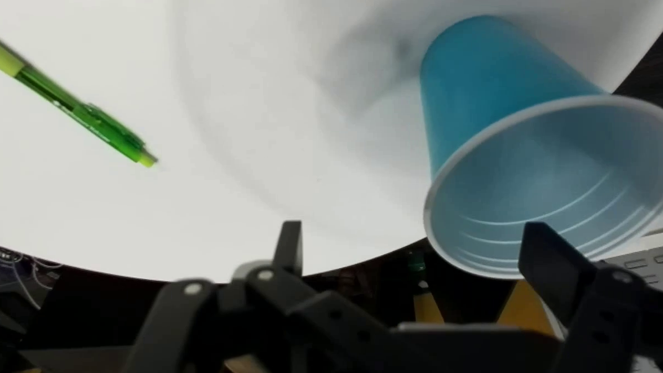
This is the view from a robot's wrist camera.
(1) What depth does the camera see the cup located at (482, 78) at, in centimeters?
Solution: about 16.2 centimeters
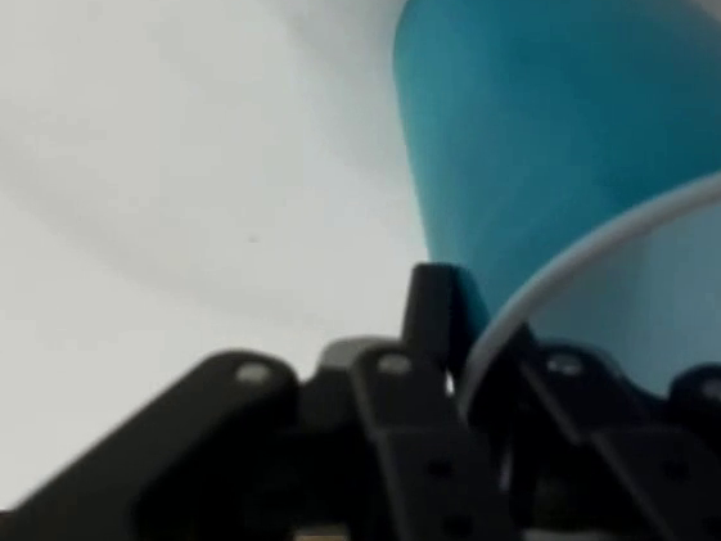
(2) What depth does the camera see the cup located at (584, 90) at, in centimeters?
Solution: about 15.7 centimeters
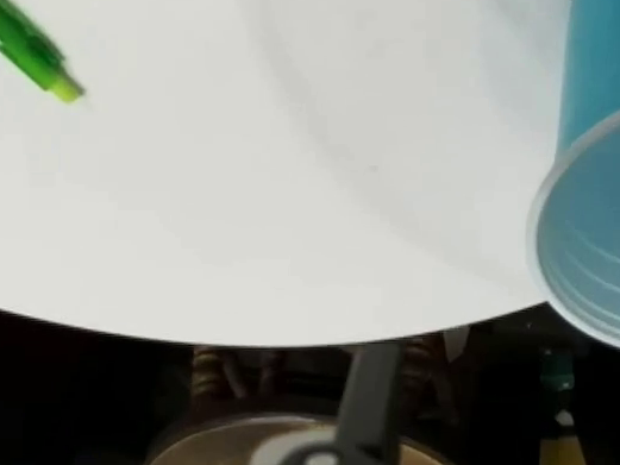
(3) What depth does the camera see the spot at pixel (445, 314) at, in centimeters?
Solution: about 40.8 centimeters
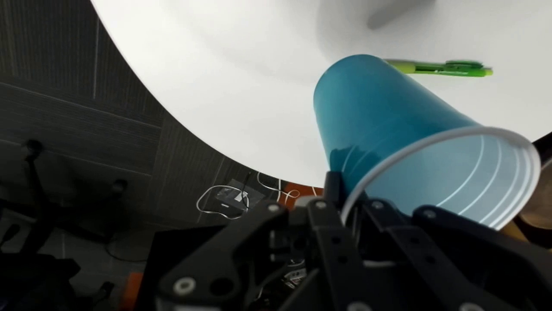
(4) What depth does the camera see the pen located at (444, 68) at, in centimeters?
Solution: about 33.3 centimeters
